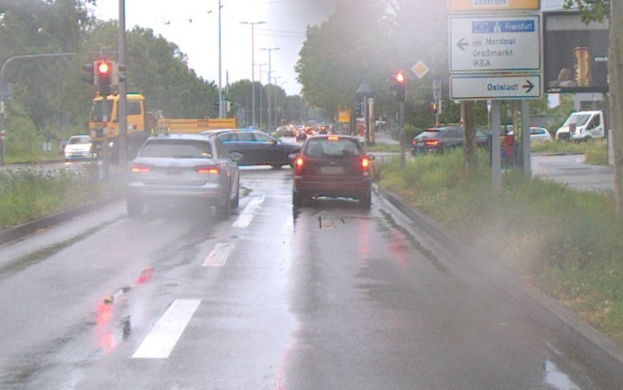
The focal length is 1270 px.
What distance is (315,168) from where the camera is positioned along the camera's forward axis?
26.3 m

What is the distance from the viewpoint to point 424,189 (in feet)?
89.4

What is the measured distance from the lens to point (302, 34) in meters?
26.9

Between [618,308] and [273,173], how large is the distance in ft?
57.0

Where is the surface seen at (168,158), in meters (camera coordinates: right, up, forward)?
(-2.53, 0.62, 22.39)

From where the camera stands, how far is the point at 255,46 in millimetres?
26922

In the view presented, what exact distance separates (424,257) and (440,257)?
35 cm

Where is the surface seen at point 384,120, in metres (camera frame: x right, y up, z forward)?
(1.56, 1.52, 27.03)

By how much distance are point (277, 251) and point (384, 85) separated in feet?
13.3

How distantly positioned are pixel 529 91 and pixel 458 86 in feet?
4.89

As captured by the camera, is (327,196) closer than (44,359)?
No

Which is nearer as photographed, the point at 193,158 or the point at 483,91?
the point at 193,158

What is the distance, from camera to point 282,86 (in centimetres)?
2688

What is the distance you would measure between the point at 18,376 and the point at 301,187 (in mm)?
18847

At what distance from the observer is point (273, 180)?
26.8m

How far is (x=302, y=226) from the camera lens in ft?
88.8

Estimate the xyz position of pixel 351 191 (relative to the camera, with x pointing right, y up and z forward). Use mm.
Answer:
(850, 59, 26782)

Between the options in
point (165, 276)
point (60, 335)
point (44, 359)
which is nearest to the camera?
point (44, 359)

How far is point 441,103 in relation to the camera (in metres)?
26.9

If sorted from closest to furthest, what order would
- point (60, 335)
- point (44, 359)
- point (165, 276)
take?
point (44, 359) → point (60, 335) → point (165, 276)

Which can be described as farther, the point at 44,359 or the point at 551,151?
the point at 551,151

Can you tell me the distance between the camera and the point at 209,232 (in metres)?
22.3

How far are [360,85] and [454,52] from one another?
211 centimetres
